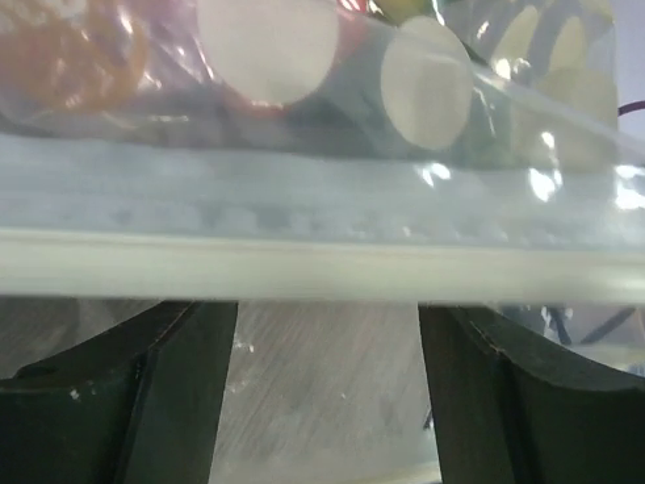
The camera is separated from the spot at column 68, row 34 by 0.086 m.
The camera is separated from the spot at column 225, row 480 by 0.185 m.
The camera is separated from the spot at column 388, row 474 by 0.258 m.
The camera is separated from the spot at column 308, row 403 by 0.218 m.
